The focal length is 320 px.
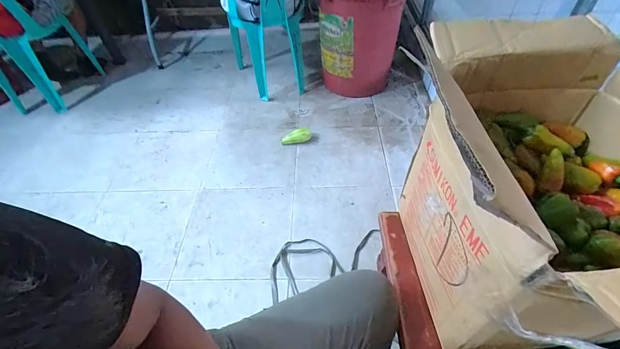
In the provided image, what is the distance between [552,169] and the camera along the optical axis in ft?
1.685

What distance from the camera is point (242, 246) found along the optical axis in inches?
45.10

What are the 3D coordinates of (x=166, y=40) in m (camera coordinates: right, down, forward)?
(-0.954, -0.890, 2.132)

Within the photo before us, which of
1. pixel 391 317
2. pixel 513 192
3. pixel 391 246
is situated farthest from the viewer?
pixel 391 246

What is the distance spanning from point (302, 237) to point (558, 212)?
806 mm

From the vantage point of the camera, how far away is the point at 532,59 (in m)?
0.495

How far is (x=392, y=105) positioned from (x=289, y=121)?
0.537 metres

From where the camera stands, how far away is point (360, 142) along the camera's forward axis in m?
1.500

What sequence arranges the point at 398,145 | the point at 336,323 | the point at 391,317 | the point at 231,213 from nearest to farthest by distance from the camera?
the point at 336,323 < the point at 391,317 < the point at 231,213 < the point at 398,145

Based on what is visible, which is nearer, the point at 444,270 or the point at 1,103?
the point at 444,270

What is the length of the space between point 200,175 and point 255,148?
274mm

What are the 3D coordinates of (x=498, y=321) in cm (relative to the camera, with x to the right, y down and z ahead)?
(22.4, 17.5, 37.9)

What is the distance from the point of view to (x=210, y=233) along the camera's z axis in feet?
3.908

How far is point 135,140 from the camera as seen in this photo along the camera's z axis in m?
1.603

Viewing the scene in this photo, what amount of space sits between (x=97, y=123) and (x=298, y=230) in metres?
1.340

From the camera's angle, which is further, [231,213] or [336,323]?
[231,213]

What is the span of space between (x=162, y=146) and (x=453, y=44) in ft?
4.563

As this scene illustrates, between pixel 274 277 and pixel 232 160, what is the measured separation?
62.3cm

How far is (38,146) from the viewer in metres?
1.685

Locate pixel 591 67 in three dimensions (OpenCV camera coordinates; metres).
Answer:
(0.455, -0.173, 0.517)

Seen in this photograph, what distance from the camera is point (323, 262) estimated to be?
110.4 centimetres

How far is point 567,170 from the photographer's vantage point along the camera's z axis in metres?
0.522

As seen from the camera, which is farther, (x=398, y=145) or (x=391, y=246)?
(x=398, y=145)
